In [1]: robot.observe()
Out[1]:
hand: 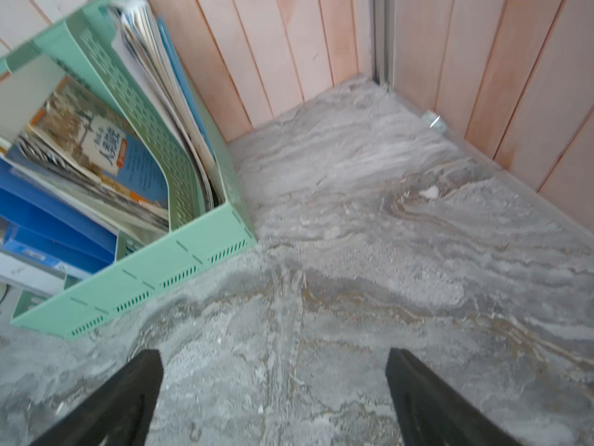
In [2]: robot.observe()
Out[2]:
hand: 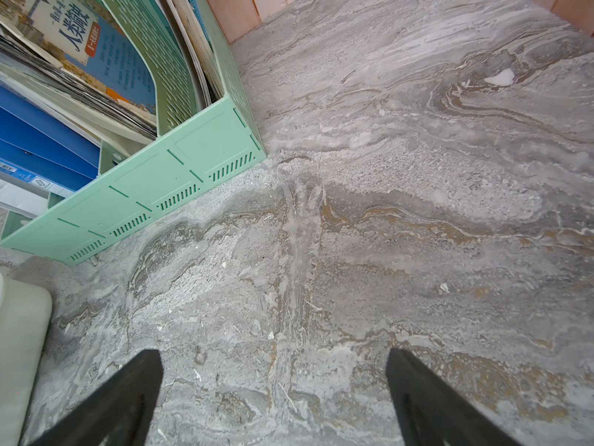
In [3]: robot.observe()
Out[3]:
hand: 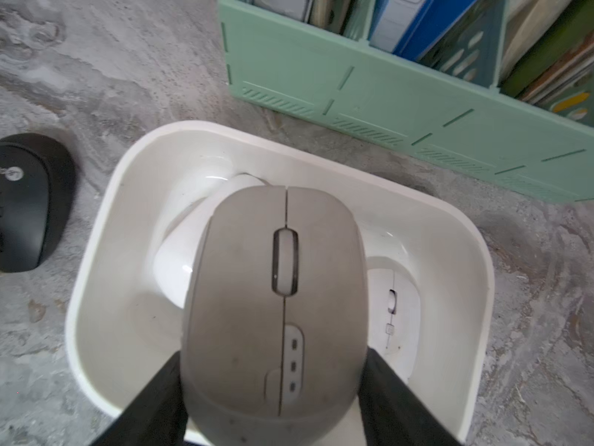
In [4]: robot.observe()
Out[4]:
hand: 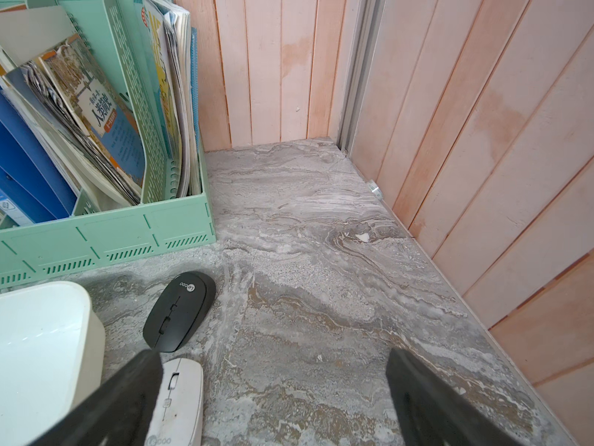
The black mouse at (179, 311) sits 0.285 m from the camera.
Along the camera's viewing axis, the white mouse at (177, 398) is 0.229 m out.
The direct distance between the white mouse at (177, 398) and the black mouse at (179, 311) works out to 0.085 m.
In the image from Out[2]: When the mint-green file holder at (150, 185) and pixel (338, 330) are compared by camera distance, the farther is the mint-green file holder at (150, 185).
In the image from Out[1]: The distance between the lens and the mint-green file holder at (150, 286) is 0.343 m.
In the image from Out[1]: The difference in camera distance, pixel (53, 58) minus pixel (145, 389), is 0.244 m.
